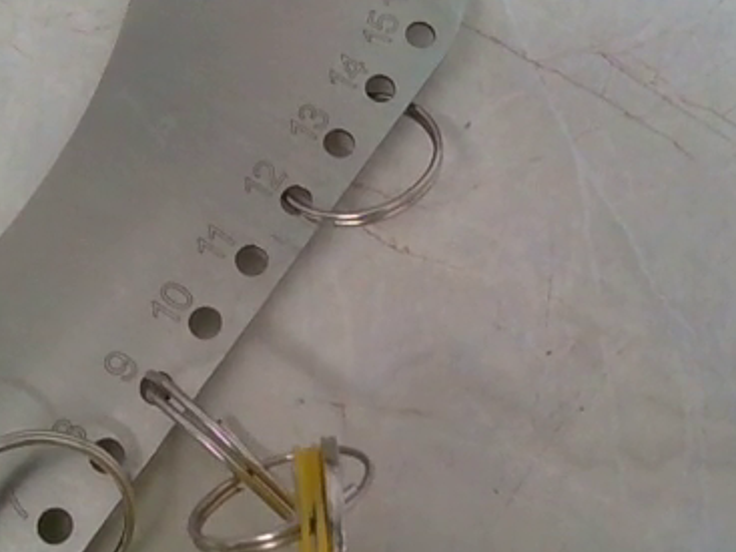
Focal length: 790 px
1. Can you see whether pixel x=698, y=227 or the ringed key located at x=315, y=518 is farther from the camera?
[A] pixel x=698, y=227
[B] the ringed key located at x=315, y=518
A
2. Guess how far pixel x=478, y=235 is from the lens.
[A] 2.5cm
[B] 11.4cm
[C] 5.4cm
B
3. how much behind pixel x=59, y=412 is pixel x=588, y=201
2.0cm.
